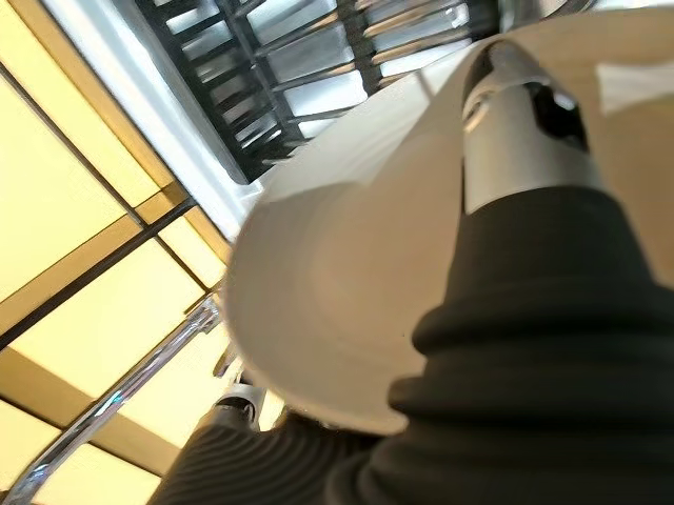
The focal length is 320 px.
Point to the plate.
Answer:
(347,305)

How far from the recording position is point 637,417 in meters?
0.04
